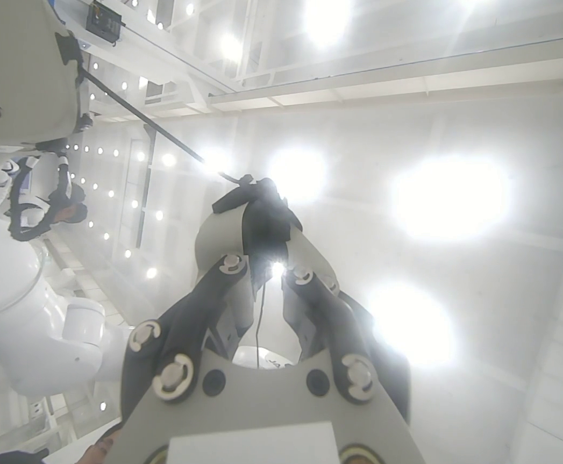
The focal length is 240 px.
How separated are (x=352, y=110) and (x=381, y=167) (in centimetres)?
102.0

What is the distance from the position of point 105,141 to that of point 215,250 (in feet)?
25.98

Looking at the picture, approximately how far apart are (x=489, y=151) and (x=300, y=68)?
2973 millimetres

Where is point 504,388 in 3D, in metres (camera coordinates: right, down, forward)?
(3.168, 2.208, 3.785)

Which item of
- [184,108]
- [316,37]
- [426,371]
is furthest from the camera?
[184,108]

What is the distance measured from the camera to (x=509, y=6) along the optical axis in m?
2.27

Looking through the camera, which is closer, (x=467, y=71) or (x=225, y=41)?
(x=467, y=71)

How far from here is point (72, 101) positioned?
0.09m

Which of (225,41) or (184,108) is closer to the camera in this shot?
(225,41)

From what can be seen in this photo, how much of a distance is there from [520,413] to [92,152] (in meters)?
9.94

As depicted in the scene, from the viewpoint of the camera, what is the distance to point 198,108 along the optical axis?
4.99 m

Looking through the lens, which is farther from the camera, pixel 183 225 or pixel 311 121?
pixel 183 225

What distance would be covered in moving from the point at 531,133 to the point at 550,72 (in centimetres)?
69.5

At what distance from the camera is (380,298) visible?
3908mm

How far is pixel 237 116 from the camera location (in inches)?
188.53

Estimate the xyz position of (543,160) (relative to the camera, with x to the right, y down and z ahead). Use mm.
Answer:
(3152, -884, 2965)

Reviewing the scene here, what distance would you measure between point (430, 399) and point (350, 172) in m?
3.66

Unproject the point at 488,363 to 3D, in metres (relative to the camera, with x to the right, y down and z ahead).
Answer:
(2.968, 1.862, 3.771)

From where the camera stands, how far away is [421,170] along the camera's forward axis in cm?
336.0

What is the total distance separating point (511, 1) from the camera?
2.25 meters

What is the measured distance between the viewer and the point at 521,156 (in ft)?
9.91

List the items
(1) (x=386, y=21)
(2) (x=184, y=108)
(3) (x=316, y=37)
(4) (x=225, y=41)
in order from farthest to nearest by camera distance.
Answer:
1. (2) (x=184, y=108)
2. (4) (x=225, y=41)
3. (3) (x=316, y=37)
4. (1) (x=386, y=21)

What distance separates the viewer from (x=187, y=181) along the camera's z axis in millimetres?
5209
